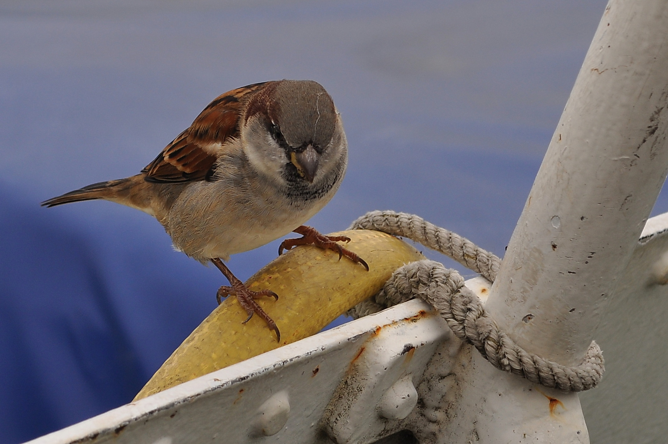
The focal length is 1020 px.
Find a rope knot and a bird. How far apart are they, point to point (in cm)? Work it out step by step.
Rope knot: pixel (466, 301), depth ≈ 37.4 cm
Bird: pixel (242, 178), depth ≈ 42.9 cm
Difference in the image plane ≈ 9.9 cm
Depth difference = 42.9 − 37.4 = 5.5 cm
Straight-line distance = √(difference in the image plane² + depth difference²) = √(9.9² + 5.5²) = 11.3 cm
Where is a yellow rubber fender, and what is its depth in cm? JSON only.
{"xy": [293, 310], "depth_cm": 40.4}
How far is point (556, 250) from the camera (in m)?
0.347
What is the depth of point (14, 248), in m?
0.614
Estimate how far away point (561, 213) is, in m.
0.342
